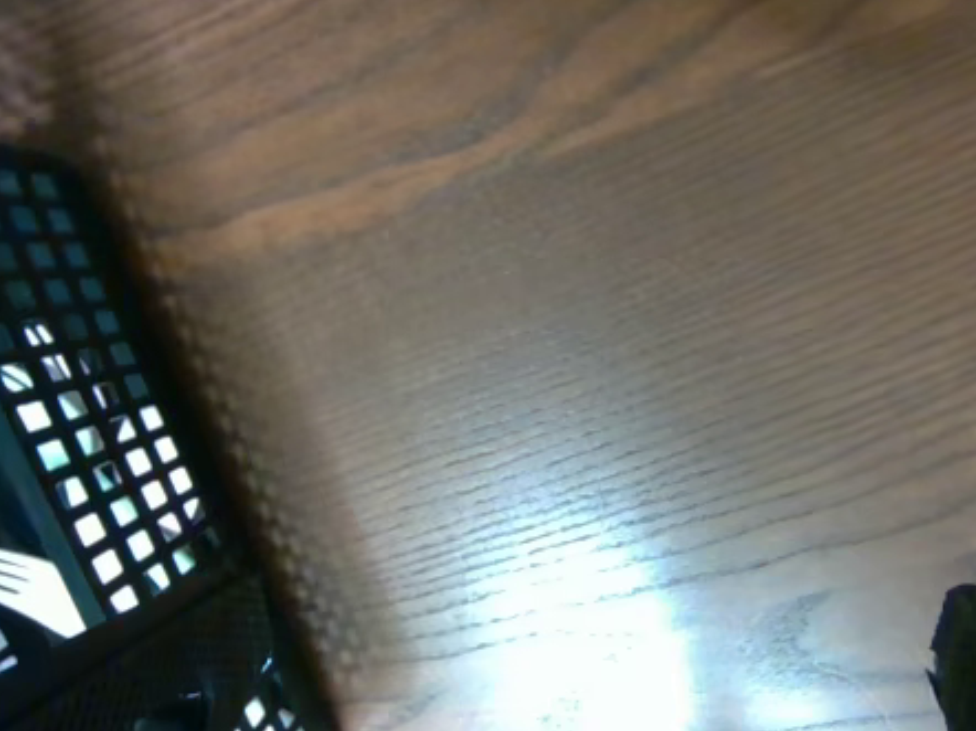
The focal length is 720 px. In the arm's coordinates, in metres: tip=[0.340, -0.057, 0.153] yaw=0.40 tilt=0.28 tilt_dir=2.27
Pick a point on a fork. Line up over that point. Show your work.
Fork: at (5, 575)
Spot straight below the gripper: (635, 392)
Gap right in the picture ~ -0.240 m
Gap up in the picture ~ -0.073 m
Picture right, in the arm's axes = (cos(yaw), sin(yaw)) = (cos(0.40), sin(0.40)) = (0.921, 0.389)
Picture up, in the arm's axes = (-sin(yaw), cos(yaw)) = (-0.389, 0.921)
Move = gap right * picture right + gap up * picture up = -0.240 * (0.921, 0.389) + (-0.073) * (-0.389, 0.921) = (-0.193, -0.161) m
Target = tip + move = (0.340, -0.057) + (-0.193, -0.161) = (0.147, -0.218) m
Length of the move = sqrt((-0.193)**2 + (-0.161)**2) = 0.251 m
Already lined up (within 0.02 m)? 0.251 >= 0.02, so no
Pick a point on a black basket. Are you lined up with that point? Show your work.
Black basket: at (54, 460)
Spot straight below the gripper: (635, 392)
Gap right in the picture ~ -0.165 m
Gap up in the picture ~ -0.011 m
Picture right, in the arm's axes = (cos(yaw), sin(yaw)) = (cos(0.40), sin(0.40)) = (0.921, 0.389)
Picture up, in the arm's axes = (-sin(yaw), cos(yaw)) = (-0.389, 0.921)
Move = gap right * picture right + gap up * picture up = -0.165 * (0.921, 0.389) + (-0.011) * (-0.389, 0.921) = (-0.148, -0.074) m
Target = tip + move = (0.340, -0.057) + (-0.148, -0.074) = (0.192, -0.131) m
Length of the move = sqrt((-0.148)**2 + (-0.074)**2) = 0.165 m
Lined up (within 0.02 m)? 0.165 >= 0.02, so no
